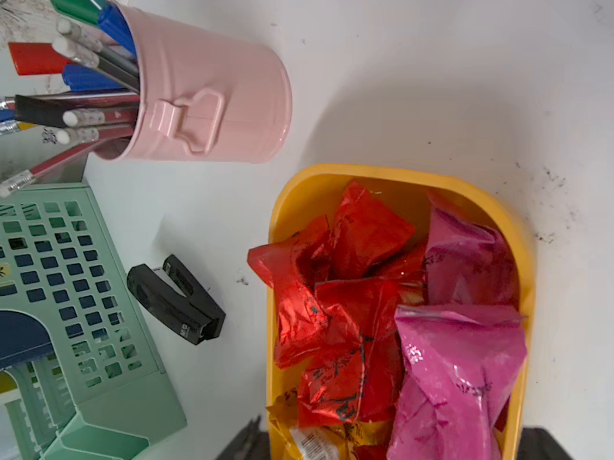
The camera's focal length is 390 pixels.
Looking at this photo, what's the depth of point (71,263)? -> Roughly 52.1 cm.
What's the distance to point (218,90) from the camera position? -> Roughly 26.8 cm from the viewpoint.
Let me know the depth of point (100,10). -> The camera is 24.8 cm from point (100,10).
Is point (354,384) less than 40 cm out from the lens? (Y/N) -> Y
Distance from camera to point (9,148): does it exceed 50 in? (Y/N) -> N
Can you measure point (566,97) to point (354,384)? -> I'd say 17.6 cm.
